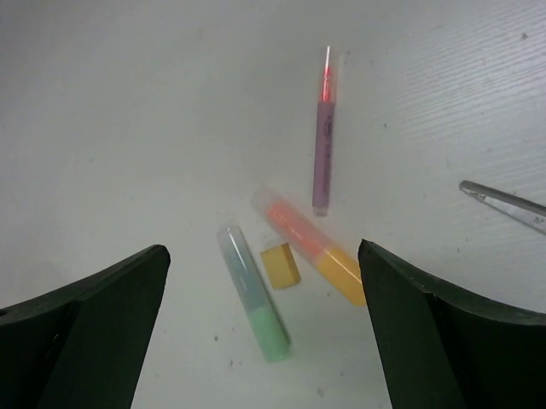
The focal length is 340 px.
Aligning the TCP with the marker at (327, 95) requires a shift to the right.
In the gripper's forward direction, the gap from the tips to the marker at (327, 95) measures 13.7 centimetres.
